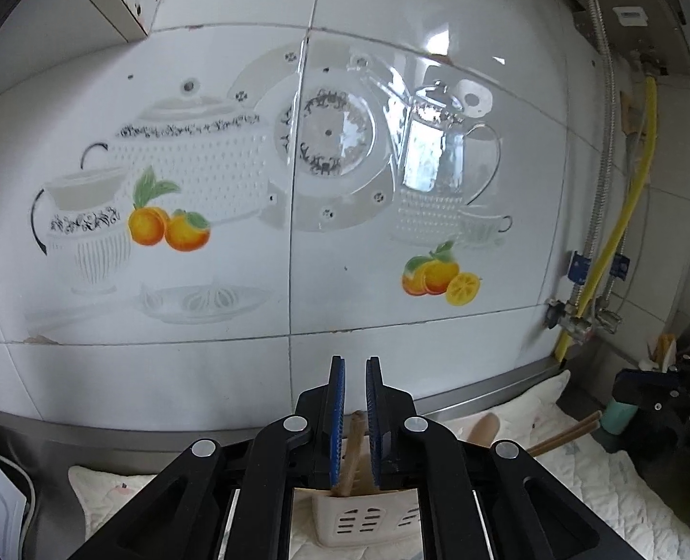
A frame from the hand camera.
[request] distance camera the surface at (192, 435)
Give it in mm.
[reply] It's about 244 millimetres away.
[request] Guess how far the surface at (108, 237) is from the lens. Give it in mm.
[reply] About 168 millimetres from the camera.
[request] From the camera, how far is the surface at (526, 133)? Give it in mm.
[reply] Close to 249 millimetres.
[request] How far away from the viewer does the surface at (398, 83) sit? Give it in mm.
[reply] I'd say 197 millimetres.
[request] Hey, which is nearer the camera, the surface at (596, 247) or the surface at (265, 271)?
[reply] Closer: the surface at (265, 271)
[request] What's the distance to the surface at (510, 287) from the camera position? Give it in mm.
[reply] Approximately 315 millimetres.
